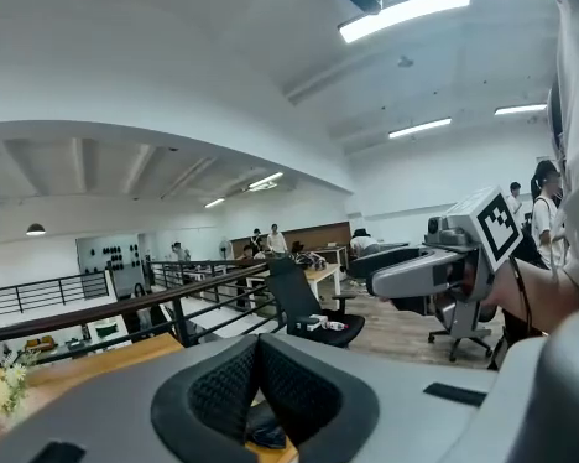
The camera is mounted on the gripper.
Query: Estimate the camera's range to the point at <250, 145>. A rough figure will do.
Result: 1.9 m
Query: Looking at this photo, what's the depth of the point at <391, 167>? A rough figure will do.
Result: 4.8 m
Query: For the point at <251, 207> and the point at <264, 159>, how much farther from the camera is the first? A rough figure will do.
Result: 4.9 m
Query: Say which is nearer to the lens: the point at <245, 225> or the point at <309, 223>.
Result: the point at <309, 223>
